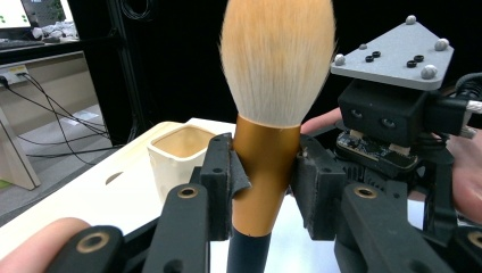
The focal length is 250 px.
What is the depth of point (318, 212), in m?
0.072
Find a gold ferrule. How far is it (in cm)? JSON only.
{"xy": [265, 145], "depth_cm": 8.5}
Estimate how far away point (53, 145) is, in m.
1.846
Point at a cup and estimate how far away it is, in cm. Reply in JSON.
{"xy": [176, 149], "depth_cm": 35.6}
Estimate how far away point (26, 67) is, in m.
1.262
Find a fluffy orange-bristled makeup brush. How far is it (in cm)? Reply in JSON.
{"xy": [279, 31], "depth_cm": 6.4}
